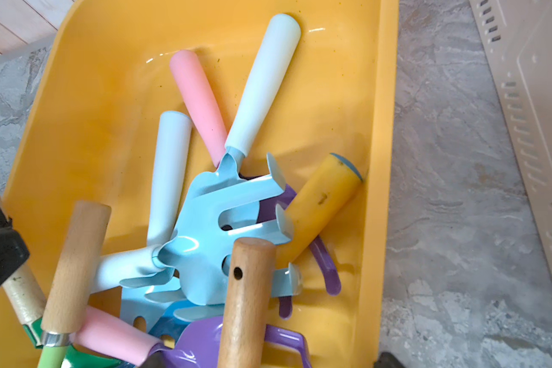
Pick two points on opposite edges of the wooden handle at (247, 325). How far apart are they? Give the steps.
Physical span ≈ 1.8 cm
Opposite edges: (223, 322), (265, 328)
Apparent span = √((265 - 223)² + (328 - 322)²) = 42 px
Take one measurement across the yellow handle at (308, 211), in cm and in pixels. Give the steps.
Physical span ≈ 2.3 cm
Opposite edges: (293, 199), (326, 225)
Apparent span = √((326 - 293)² + (225 - 199)²) = 42 px
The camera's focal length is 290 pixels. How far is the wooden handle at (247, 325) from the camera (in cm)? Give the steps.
Distance = focal length · physical span / apparent span = 290 · 1.8 / 42 = 12.4 cm
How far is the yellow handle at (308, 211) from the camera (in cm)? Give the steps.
Distance = focal length · physical span / apparent span = 290 · 2.3 / 42 = 15.9 cm
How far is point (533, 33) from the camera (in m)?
0.13
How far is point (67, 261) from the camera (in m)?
0.17
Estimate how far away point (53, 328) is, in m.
0.16
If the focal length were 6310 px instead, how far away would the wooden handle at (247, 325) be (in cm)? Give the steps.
Distance = focal length · physical span / apparent span = 6310 · 1.8 / 42 = 270.4 cm
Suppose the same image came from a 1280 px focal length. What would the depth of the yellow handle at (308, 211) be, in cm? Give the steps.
Distance = focal length · physical span / apparent span = 1280 · 2.3 / 42 = 70.1 cm
